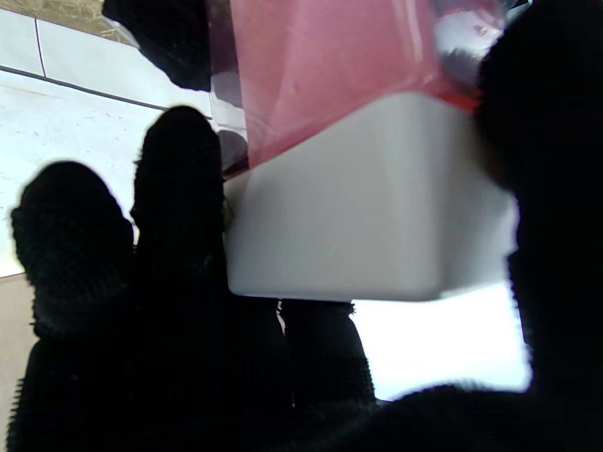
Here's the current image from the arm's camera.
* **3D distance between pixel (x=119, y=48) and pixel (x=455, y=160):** 0.861 metres
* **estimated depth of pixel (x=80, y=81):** 0.602 metres
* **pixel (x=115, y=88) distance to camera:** 0.672 metres
